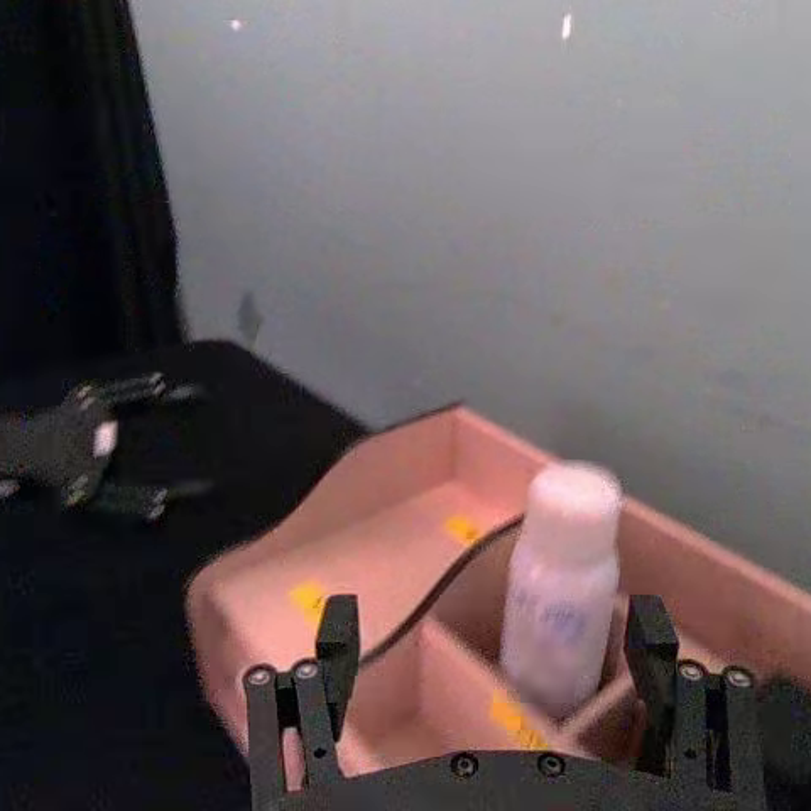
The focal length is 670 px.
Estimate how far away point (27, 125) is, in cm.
81.8
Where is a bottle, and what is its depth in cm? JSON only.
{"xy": [565, 570], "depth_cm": 25.2}
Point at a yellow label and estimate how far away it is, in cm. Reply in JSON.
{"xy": [506, 710], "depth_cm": 26.8}
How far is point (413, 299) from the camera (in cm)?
58.6
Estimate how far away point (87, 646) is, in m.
0.419
